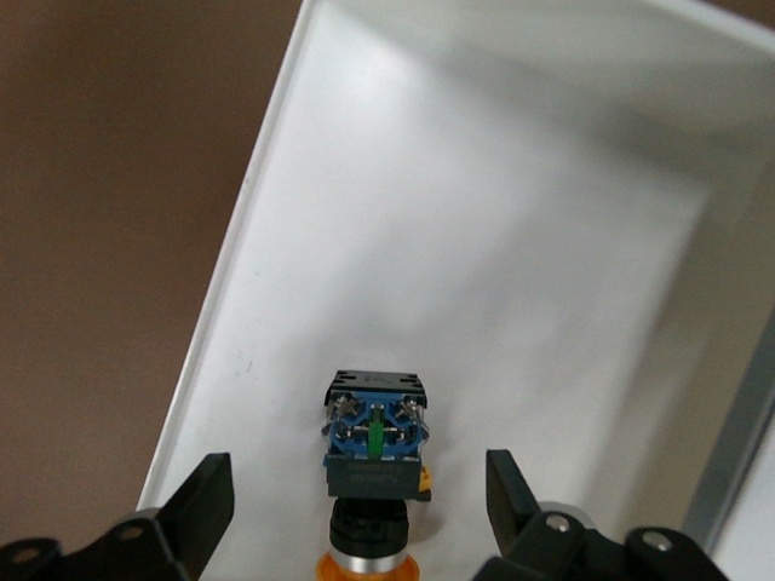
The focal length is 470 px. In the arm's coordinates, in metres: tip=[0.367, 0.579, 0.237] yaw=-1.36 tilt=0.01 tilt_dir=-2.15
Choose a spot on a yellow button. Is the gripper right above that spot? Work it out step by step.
Yellow button: pixel (374, 450)
Where the gripper would land: (365, 404)
Gap right in the image ≈ 0.004 m
Gap up in the image ≈ -0.019 m
Image right, in the arm's axes = (cos(yaw), sin(yaw)) = (cos(-1.36), sin(-1.36)) = (0.209, -0.978)
Image up, in the arm's axes = (-sin(yaw), cos(yaw)) = (0.978, 0.209)
Move = gap right · image right + gap up · image up = 0.004 · (0.209, -0.978) + (-0.019) · (0.978, 0.209) = (-0.018, -0.008) m
Goal = tip + move = (0.367, 0.579) + (-0.018, -0.008) = (0.349, 0.571) m
Length of the move = √((-0.018)² + (-0.008)²) = 0.01970 m
Lined up (within 0.02 m)? 0.01970 < 0.02, so yes
